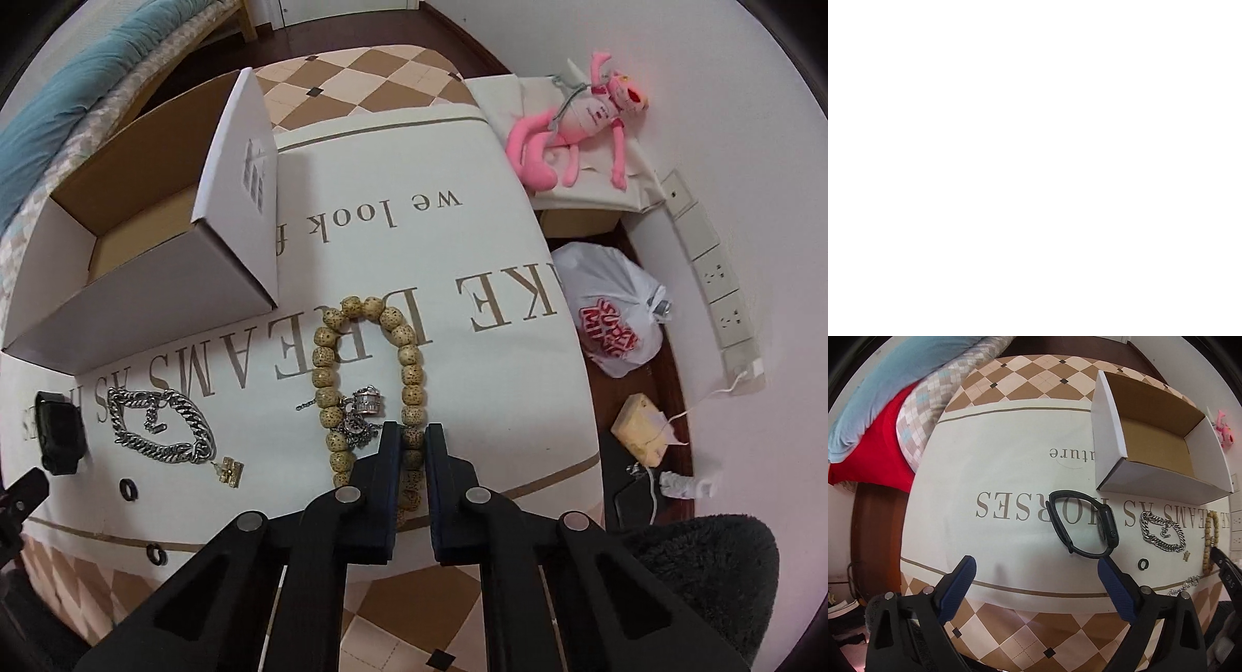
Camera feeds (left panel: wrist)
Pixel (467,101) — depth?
18.7 cm.
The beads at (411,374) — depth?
13.1 cm.
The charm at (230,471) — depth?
12.2 cm.
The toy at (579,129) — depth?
47.1 cm.
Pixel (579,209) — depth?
49.9 cm.
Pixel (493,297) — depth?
14.6 cm.
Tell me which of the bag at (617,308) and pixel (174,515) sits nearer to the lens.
Pixel (174,515).
